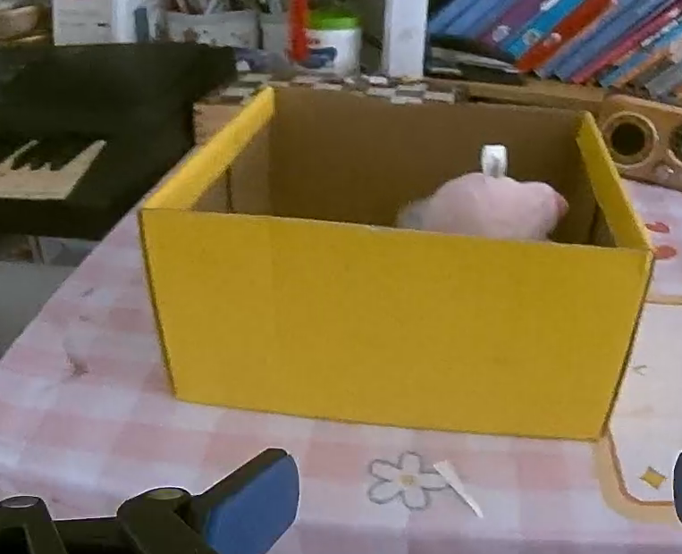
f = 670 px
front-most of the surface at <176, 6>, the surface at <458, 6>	the surface at <458, 6>
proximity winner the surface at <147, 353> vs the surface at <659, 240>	the surface at <147, 353>
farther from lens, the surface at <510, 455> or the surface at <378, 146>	the surface at <378, 146>
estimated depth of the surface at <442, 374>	32.3 cm
